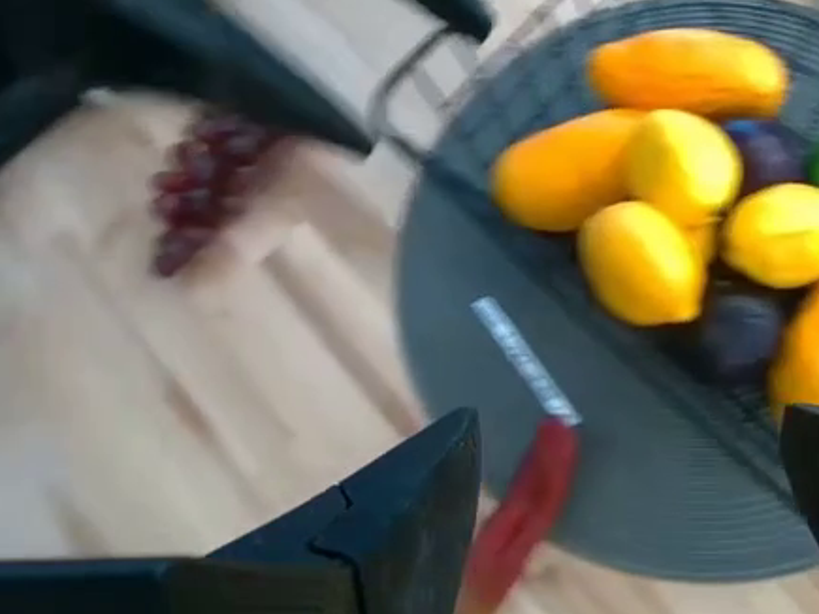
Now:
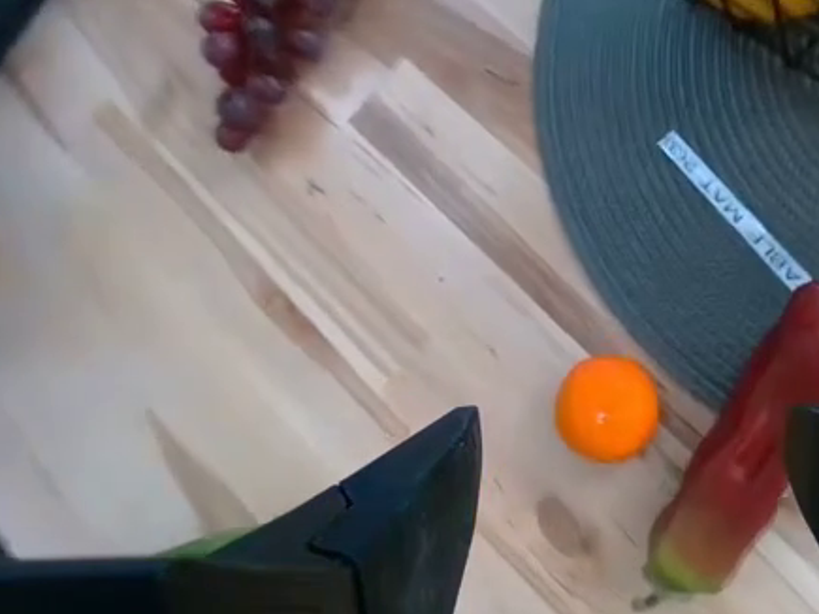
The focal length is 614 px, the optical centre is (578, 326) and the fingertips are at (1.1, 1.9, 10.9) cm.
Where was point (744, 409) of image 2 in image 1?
[507, 500]
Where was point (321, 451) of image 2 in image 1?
[199, 525]
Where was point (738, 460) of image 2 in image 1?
[499, 537]
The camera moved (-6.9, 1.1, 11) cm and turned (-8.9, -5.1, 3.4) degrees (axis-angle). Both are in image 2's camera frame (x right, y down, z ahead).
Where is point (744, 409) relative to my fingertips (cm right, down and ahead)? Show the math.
In image 1: (507, 500)
Lens distortion: small
Corrected for the turn = (507, 500) rotated by (8.9, 5.1, -3.4) degrees = (571, 402)
Parallax in x = 571 − 744 = -173 px
Pixels from centre = 571 − 578 = -7 px
Depth = (focal length × move right − pixels from centre × move ahead) / parallax = (614 × (-6.9) − (-7) × 11) / (-173) = (-4236.6 − (-77)) / (-173) = -4159.6 / (-173) = 24.0 cm
Right of the camera = (x − centre x) × depth / focal length = (744 − 578) × 24.0 / 614 = 6.5 cm
Down from the camera = (y − centre y) × depth / focal length = (409 − 326) × 24.0 / 614 = 3.2 cm
Offset = (right, down, depth) − fingertips = (6.5, 3.2, 24.0) − (1.1, 1.9, 10.9) = (5.4, 1.3, 13.1) cm
Between the fingers? no
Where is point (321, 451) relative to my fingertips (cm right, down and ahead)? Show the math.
In image 1: (199, 525)
Lens distortion: small, but there's too little parallax to triangulate reliably
Depth by eye ≈ 30.5 cm
Right of the camera = (x − centre x) × depth / focal length = (321 − 578) × 30.5 / 614 = -12.8 cm
Down from the camera = (y − centre y) × depth / focal length = (451 − 326) × 30.5 / 614 = 6.2 cm
Offset = (right, down, depth) − fingertips = (-12.8, 6.2, 30.5) − (1.1, 1.9, 10.9) = (-13.9, 4.3, 19.6) cm
Between the fingers? no
